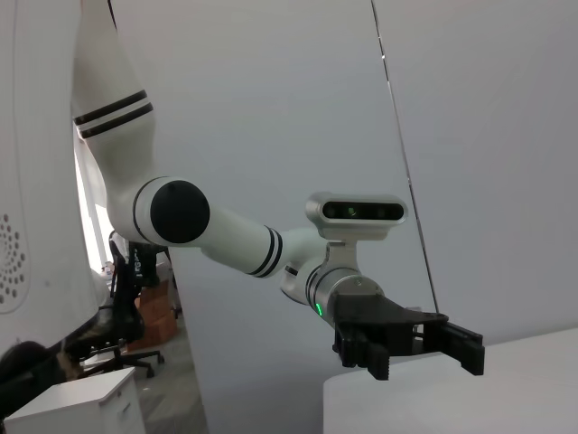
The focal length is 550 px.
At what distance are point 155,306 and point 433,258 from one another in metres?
2.872

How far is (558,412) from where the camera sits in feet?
1.940

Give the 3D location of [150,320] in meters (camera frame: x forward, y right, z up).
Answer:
(3.434, -0.905, -0.639)

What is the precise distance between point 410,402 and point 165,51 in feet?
2.059

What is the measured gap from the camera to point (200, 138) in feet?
2.856

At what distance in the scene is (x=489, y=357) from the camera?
805 millimetres

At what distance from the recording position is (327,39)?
33.22 inches

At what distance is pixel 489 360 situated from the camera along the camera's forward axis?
2.597 ft

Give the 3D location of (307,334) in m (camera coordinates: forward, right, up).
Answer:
(0.881, 0.020, -0.186)

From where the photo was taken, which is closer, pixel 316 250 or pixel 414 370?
pixel 316 250

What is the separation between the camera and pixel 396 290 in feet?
2.851

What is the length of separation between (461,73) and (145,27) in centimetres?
49.1

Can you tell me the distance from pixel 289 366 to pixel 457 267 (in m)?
0.311

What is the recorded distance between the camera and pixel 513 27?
0.820 m

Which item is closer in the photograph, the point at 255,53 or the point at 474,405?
the point at 474,405

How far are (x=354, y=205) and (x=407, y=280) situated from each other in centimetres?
40.3

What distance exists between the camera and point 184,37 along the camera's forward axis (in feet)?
2.820

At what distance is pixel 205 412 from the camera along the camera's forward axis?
89.6 centimetres

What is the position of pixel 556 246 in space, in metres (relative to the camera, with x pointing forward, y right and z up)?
(0.842, 0.399, -0.043)

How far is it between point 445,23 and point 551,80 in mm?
178
